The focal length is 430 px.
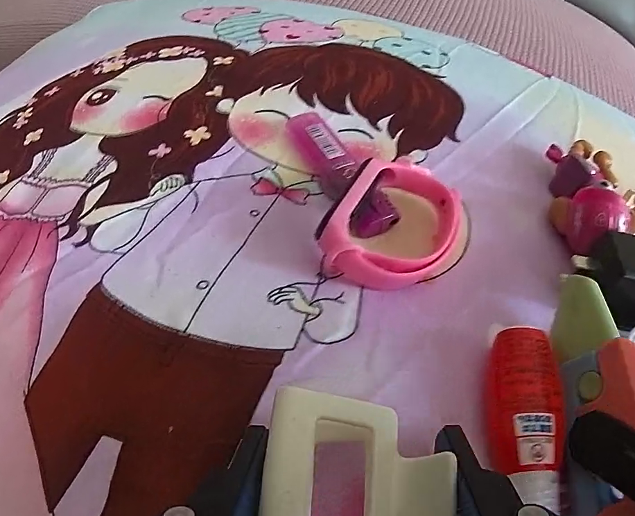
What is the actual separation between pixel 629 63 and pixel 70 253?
26.77 inches

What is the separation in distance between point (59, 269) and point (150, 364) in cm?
6.5

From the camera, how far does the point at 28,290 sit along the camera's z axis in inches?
5.86

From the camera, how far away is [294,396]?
4.00 inches

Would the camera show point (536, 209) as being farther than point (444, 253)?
Yes

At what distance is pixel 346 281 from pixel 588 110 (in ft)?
0.89

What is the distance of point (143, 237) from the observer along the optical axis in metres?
0.17

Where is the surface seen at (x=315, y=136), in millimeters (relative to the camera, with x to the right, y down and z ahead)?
(-1, -60, 205)

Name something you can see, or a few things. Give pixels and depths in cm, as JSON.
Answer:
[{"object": "knife", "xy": [633, 385], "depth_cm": 10.5}, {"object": "red tube", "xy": [526, 392], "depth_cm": 12.2}, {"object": "cream rectangular hair clip", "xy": [287, 496], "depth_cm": 8.6}]

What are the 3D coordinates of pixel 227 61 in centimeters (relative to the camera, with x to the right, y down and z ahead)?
(-6.0, -13.1, 25.6)

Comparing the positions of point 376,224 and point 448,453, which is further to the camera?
point 376,224

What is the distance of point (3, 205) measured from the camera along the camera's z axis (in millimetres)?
179

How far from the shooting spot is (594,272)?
0.15 metres

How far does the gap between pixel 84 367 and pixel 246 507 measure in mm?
87

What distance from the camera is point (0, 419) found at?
0.378 feet

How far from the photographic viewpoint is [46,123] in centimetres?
21.8

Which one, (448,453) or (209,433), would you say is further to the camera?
(209,433)

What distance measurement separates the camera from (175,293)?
154mm
